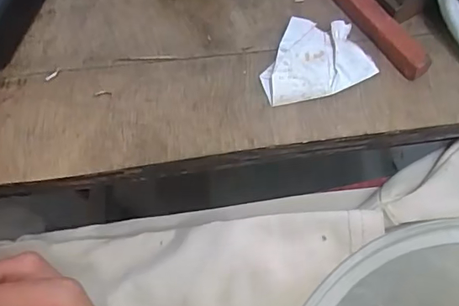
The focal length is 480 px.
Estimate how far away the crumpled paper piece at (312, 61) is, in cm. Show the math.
Edges: (260, 74), (377, 74)
Actual size ~ 5.6 cm
Size in pixels = 377 - 260 = 117 px
Distance from the camera = focal length * actual size / size in pixels = 480 * 5.6 / 117 = 23.0 cm
